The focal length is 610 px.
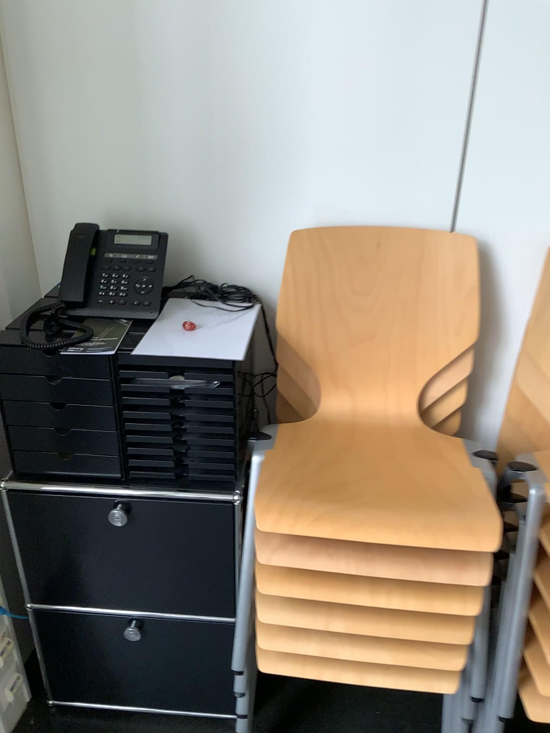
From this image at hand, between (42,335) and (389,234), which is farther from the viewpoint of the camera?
(389,234)

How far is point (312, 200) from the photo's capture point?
4.46ft

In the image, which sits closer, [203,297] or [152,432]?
[152,432]

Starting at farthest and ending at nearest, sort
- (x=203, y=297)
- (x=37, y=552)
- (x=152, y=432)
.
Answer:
(x=37, y=552) → (x=203, y=297) → (x=152, y=432)

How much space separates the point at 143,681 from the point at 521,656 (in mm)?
908

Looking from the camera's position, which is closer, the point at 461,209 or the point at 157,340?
the point at 157,340

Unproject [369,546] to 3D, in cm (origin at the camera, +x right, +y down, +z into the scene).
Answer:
(17, 33, 107)

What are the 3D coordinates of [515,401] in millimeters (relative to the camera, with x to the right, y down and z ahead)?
(545, 96, 1375)

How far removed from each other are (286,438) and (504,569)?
0.50 meters

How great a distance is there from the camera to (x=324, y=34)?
1.21 m

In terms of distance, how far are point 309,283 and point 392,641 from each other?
2.44 feet

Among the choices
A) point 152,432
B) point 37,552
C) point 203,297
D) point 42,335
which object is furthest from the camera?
point 37,552

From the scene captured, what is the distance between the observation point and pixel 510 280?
4.44 feet

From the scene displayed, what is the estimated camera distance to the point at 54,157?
141 centimetres

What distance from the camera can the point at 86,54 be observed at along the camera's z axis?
1308mm

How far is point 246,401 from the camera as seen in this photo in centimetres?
158

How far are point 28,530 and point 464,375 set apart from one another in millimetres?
1120

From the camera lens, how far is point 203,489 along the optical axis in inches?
50.7

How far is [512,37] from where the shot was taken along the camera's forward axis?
1161 millimetres

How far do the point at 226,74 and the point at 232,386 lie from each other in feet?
2.14

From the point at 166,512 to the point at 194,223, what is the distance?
2.16ft

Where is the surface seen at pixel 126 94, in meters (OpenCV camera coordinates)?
(-0.32, -0.57, 1.33)

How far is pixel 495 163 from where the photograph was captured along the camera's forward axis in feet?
4.15
